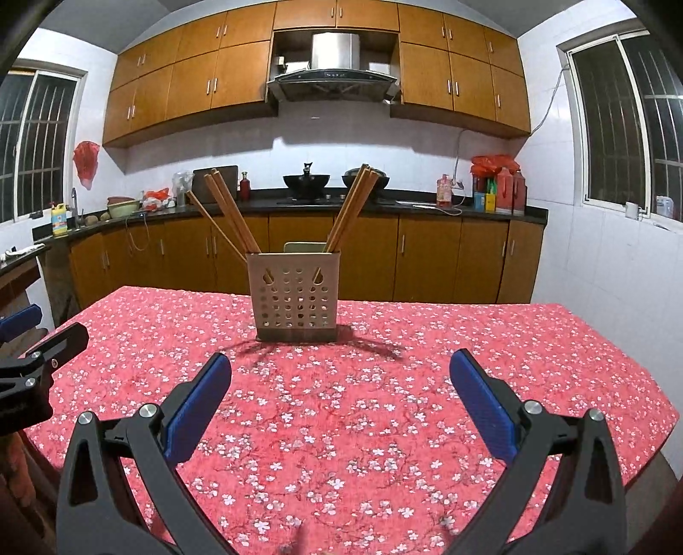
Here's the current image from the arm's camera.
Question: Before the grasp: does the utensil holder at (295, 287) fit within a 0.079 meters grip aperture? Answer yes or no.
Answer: no

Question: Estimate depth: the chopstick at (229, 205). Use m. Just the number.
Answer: 0.31

